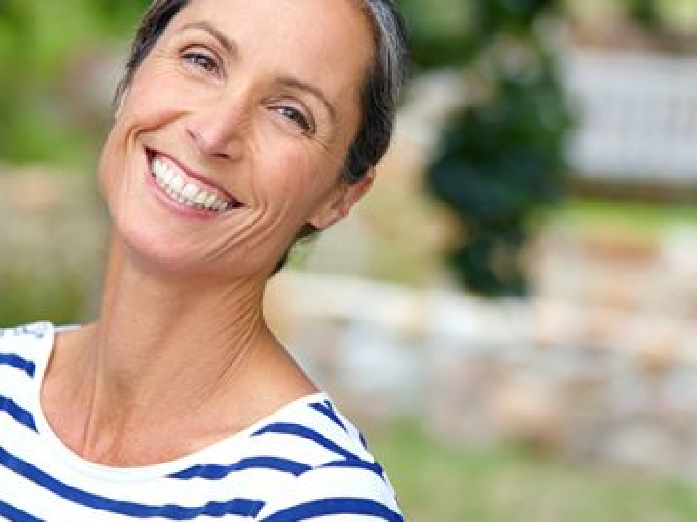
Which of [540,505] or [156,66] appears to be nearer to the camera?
[156,66]

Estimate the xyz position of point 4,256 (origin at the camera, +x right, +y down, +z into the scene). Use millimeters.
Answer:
(-1852, -26, 10820)

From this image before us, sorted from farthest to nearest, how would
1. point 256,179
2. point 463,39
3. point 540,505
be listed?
1. point 540,505
2. point 463,39
3. point 256,179

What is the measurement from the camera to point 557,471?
873 cm

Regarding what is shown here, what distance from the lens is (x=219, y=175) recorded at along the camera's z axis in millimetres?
1343

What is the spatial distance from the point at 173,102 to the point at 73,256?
31.2 ft

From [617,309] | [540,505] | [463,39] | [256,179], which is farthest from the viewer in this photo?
[617,309]

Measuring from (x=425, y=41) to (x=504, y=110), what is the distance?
2.26ft

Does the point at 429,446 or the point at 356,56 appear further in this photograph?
the point at 429,446

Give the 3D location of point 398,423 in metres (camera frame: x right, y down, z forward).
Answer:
(0.23, 0.74, 9.11)

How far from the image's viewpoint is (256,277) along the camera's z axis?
1408 mm

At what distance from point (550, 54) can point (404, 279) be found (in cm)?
511

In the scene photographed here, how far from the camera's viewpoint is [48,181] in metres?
11.0

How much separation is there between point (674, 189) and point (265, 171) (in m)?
10.9

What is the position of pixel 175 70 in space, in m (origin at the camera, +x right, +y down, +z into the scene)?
(-0.12, -0.13, 1.38)

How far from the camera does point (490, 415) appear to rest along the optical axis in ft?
29.4

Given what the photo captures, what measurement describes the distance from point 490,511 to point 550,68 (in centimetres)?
300

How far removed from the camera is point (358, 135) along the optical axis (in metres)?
1.40

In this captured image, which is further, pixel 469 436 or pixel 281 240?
pixel 469 436

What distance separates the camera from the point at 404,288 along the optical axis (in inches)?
404

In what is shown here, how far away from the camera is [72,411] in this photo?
146 cm

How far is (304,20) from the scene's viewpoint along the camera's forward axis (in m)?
1.34

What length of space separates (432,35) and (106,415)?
2939mm
